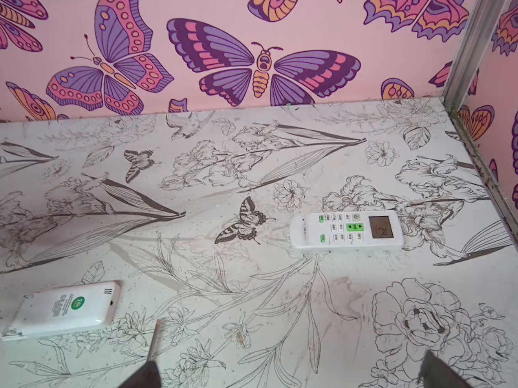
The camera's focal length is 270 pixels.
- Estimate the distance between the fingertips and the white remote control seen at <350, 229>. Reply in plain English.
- From the fingertips, the distance to the white remote control seen at <350, 229> comes to 27.5 centimetres.
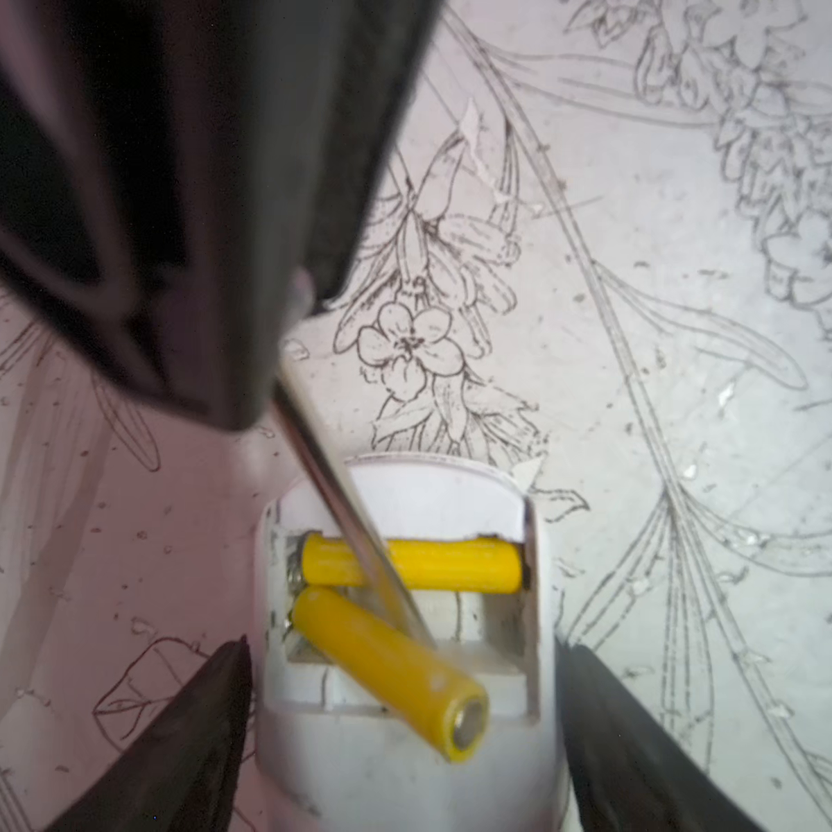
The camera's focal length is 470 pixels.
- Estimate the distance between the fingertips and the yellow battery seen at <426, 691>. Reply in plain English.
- From the fingertips, the distance to the yellow battery seen at <426, 691> comes to 2.7 centimetres.
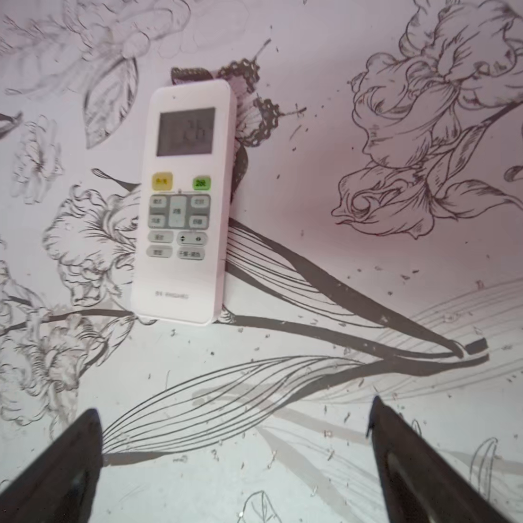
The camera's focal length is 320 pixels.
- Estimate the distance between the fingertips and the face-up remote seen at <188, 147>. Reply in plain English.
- From the fingertips, the distance to the face-up remote seen at <188, 147> comes to 14.4 centimetres.
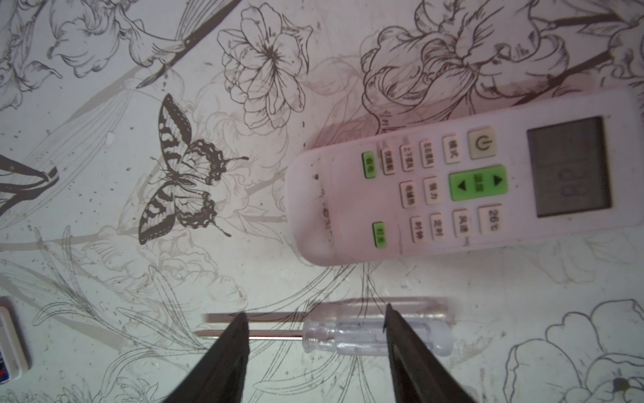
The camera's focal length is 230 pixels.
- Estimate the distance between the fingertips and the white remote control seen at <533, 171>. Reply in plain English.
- From the fingertips, the distance to the white remote control seen at <533, 171> comes to 10.9 centimetres.
